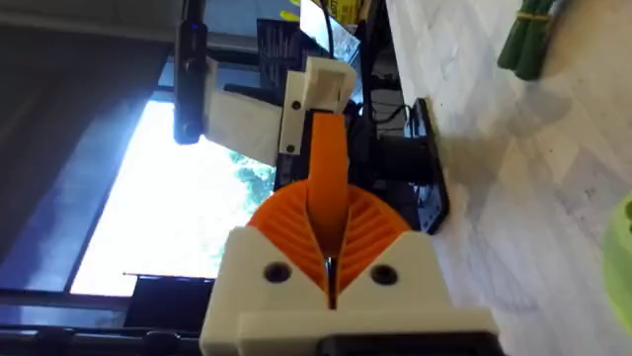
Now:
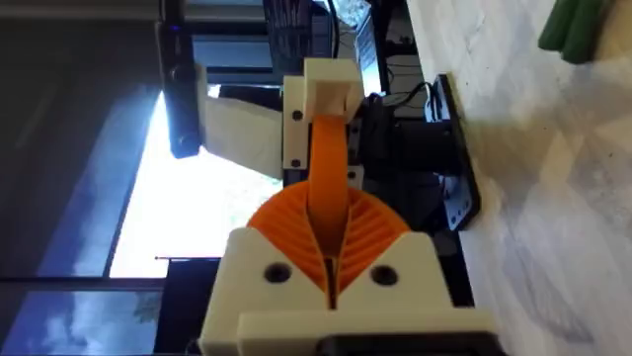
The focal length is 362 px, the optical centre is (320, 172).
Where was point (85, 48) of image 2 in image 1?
[73, 60]
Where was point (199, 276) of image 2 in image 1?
[167, 294]
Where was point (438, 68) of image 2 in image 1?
[418, 92]
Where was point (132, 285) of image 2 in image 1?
[95, 302]
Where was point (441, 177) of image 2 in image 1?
[416, 187]
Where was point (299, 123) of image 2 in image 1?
[298, 111]
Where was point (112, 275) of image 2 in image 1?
[73, 290]
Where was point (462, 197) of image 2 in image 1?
[434, 203]
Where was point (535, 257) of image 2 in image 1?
[493, 247]
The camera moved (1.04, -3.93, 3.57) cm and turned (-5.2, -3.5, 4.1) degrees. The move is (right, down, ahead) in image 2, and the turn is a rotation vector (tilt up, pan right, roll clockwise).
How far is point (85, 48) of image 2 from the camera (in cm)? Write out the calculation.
In image 1: (73, 60)
Lens distortion: small
Corrected for the turn = (73, 60) rotated by (5.2, 3.5, -4.1) degrees = (89, 45)
Shift in x = 89 − 85 = 4 px, too small to triangulate
Depth by eye ≈ 297.9 cm
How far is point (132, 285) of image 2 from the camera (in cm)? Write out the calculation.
In image 1: (95, 302)
Lens distortion: small
Corrected for the turn = (95, 302) rotated by (5.2, 3.5, -4.1) degrees = (138, 276)
Shift in y = 276 − 285 = -9 px, too small to triangulate
Depth by eye ≈ 225.9 cm
